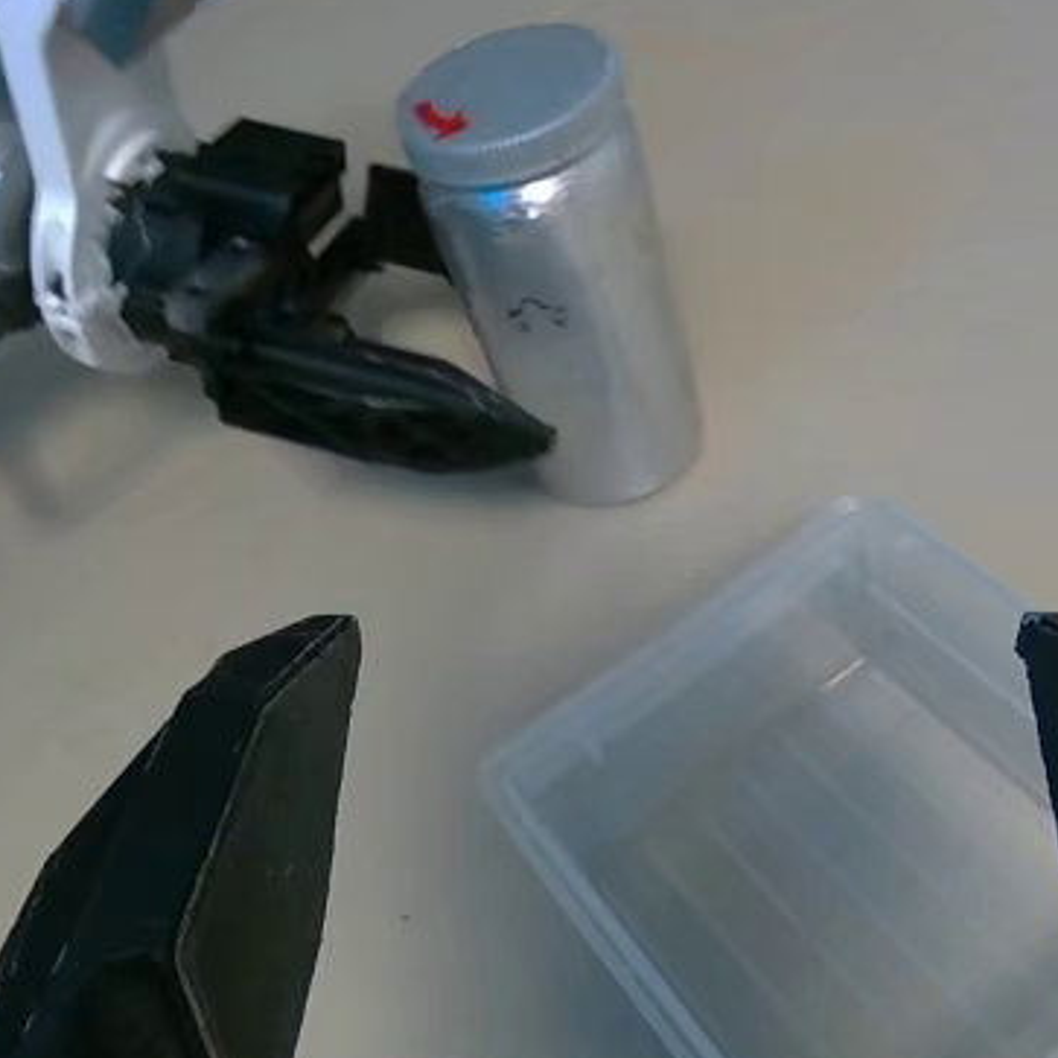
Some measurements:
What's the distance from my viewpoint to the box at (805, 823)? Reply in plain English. The range from the camera to the box at (805, 823) is 24.1cm.
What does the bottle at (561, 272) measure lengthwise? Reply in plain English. In the real world, the longest dimension of the bottle at (561, 272) is about 11.8cm.
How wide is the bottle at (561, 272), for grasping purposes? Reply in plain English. The width of the bottle at (561, 272) is 4.7cm.
